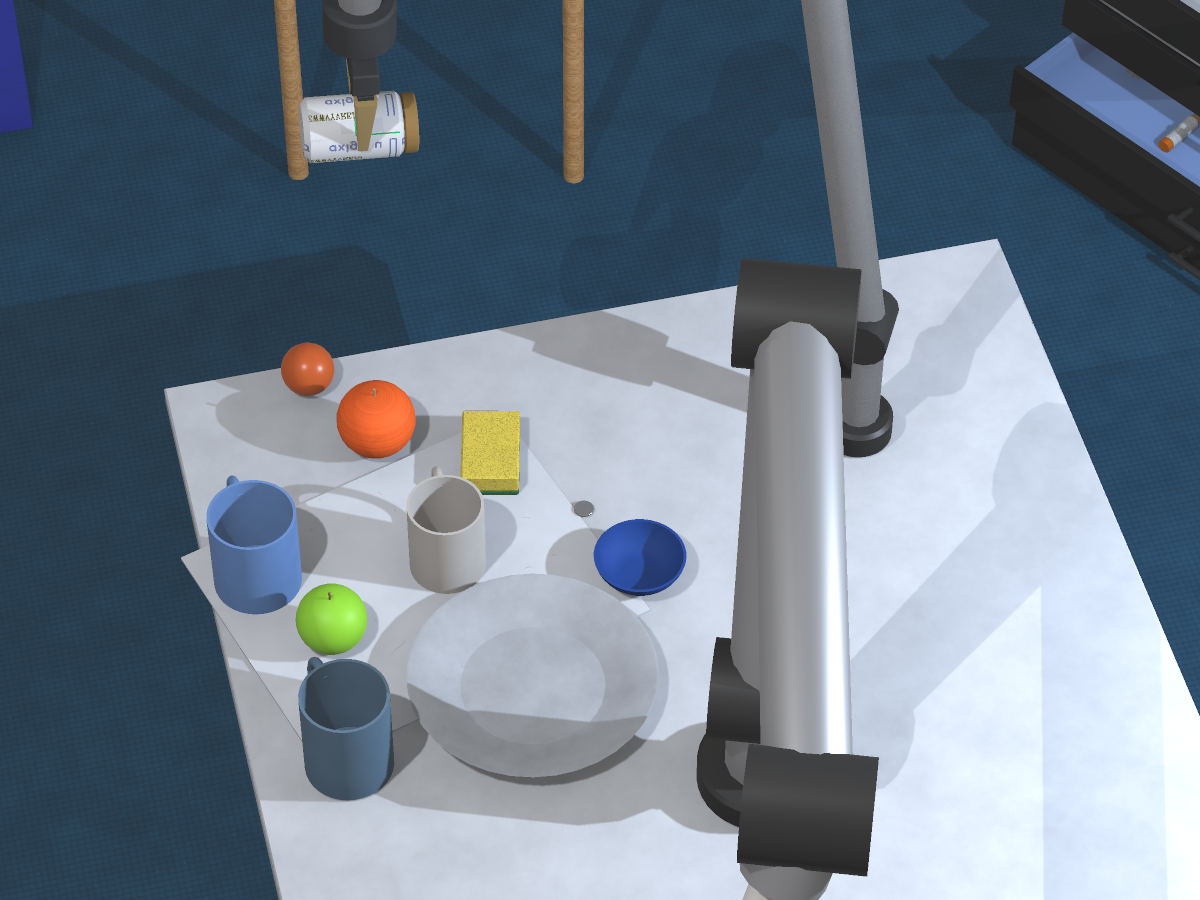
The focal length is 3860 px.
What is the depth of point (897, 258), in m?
4.240
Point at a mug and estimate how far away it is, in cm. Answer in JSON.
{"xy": [254, 546], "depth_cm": 397.0}
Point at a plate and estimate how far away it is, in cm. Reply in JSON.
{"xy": [532, 675], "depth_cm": 386.6}
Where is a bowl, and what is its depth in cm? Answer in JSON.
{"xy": [640, 557], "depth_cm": 396.3}
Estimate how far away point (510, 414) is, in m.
4.053
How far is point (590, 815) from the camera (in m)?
3.766
